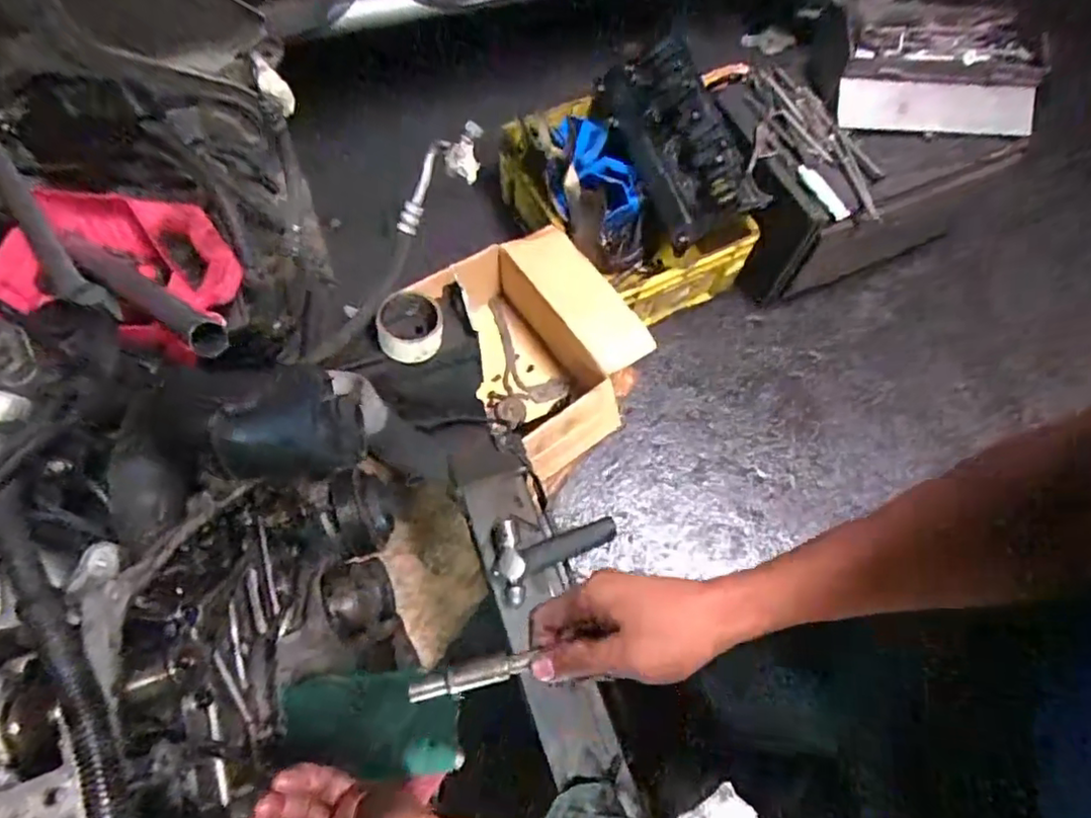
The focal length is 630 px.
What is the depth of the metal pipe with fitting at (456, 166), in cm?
72.3
